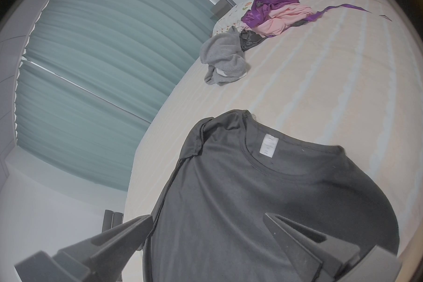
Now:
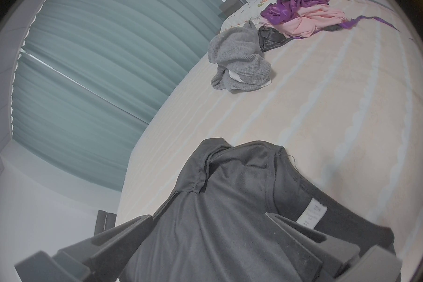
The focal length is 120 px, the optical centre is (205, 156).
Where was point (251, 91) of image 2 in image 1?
[232, 82]
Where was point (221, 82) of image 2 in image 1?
[212, 78]
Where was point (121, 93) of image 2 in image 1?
[123, 96]
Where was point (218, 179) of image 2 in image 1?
[210, 142]
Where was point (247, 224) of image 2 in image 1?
[229, 164]
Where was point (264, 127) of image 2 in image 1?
[240, 104]
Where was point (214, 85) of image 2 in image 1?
[207, 81]
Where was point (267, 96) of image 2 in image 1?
[243, 83]
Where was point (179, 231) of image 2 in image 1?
[183, 189]
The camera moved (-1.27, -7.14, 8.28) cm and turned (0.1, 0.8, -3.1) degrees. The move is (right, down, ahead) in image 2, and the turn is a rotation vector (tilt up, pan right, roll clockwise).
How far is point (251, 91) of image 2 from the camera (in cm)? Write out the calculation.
Same point in image 1: (232, 82)
Lens distortion: too large to triangulate
Depth ≈ 24.3 cm
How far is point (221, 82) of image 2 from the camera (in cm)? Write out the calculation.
Same point in image 1: (212, 78)
Lens distortion: too large to triangulate
Depth ≈ 34.8 cm
